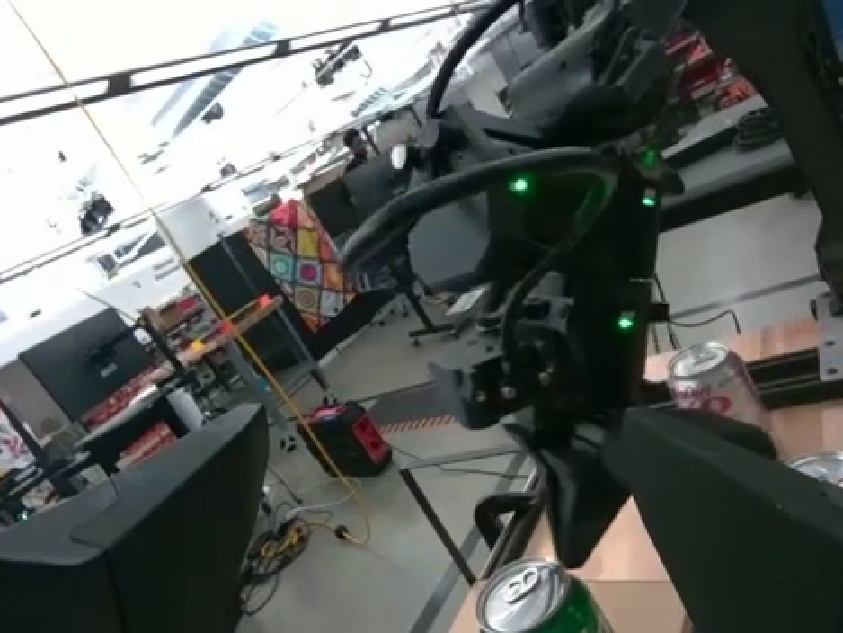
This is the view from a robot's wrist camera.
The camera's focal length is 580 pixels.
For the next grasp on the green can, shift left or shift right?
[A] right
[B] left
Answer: [A] right
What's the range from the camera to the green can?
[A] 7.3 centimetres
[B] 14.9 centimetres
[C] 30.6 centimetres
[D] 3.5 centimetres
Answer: [C] 30.6 centimetres
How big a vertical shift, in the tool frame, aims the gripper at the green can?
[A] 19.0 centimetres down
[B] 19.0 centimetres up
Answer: [A] 19.0 centimetres down
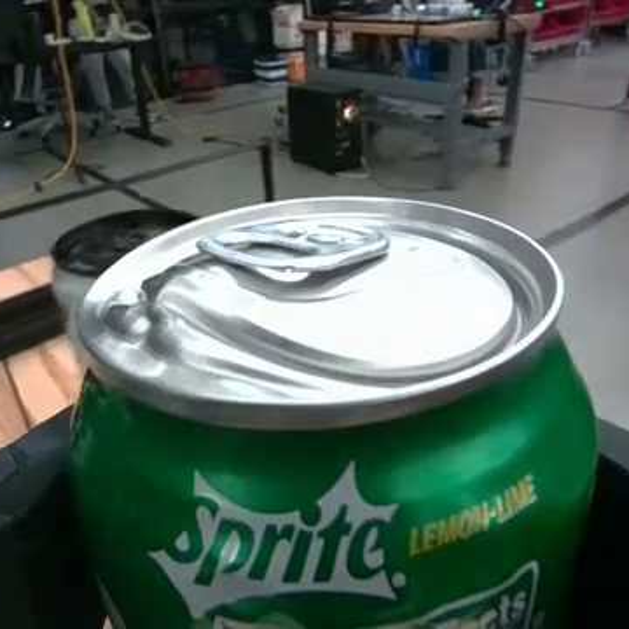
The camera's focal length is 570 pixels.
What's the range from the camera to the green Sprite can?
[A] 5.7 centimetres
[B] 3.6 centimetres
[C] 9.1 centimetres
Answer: [A] 5.7 centimetres
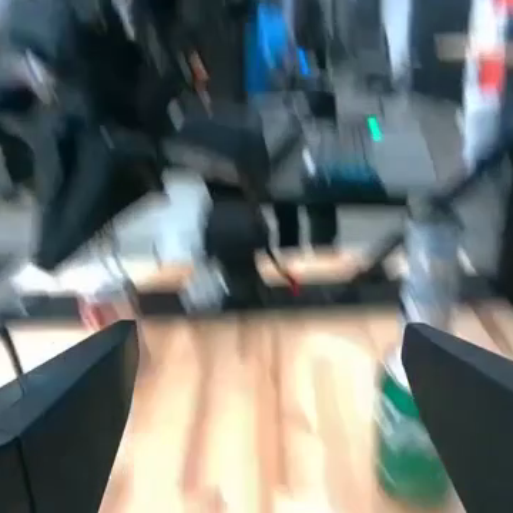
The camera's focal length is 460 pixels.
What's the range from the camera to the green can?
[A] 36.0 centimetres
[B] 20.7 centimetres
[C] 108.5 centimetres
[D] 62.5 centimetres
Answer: [A] 36.0 centimetres
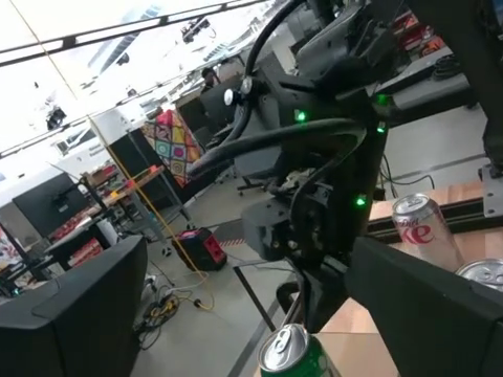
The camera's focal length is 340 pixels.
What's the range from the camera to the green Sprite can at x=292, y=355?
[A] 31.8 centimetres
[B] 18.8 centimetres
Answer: [A] 31.8 centimetres
